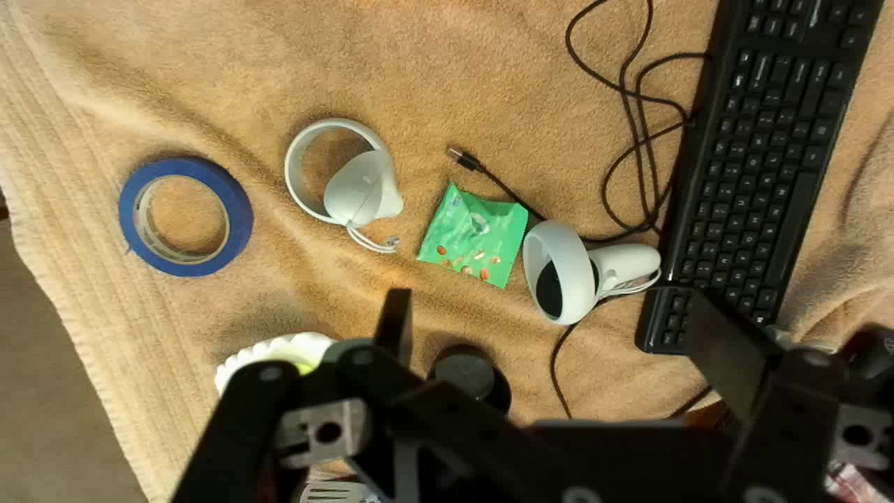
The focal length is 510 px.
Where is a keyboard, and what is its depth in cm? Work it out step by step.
Pixel: (762, 160)
Endpoints: (679, 153), (819, 191)
Size in the image = √((819 − 679)² + (191 − 153)²) = 145 px
Actual size ≈ 14.2 cm
Distance = focal length × actual size ÷ size in the image = 510 × 14.2 ÷ 145 = 49.9 cm
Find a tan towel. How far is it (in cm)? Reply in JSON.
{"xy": [489, 91], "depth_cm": 45.3}
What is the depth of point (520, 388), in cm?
54.7
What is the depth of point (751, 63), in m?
0.44
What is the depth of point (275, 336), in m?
0.52
